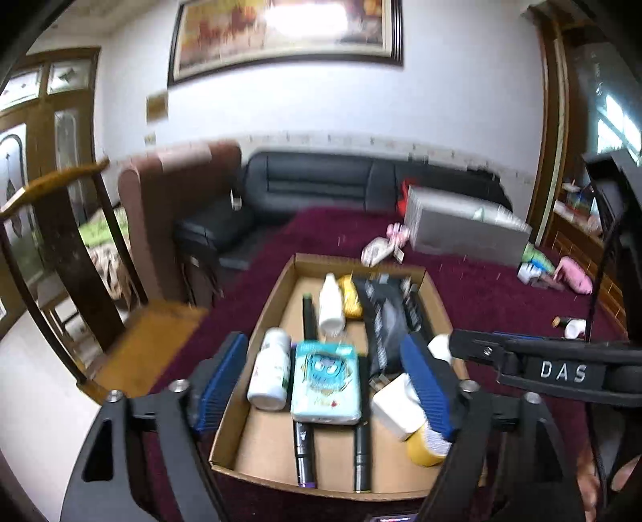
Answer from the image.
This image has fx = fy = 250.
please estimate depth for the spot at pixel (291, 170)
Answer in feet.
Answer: It's about 4.6 ft away.
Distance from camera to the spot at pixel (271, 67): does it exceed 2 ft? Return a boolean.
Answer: true
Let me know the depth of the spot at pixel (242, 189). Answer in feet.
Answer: Approximately 4.8 ft.
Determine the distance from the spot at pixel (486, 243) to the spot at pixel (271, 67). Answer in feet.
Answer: About 5.8 ft, straight-line.
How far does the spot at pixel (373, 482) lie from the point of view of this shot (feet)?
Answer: The depth is 0.4 ft.
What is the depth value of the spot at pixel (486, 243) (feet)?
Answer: About 1.4 ft.
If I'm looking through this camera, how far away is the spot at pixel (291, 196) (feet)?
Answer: 4.7 ft from the camera.
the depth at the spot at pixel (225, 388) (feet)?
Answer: The spot at pixel (225, 388) sits about 0.3 ft away.
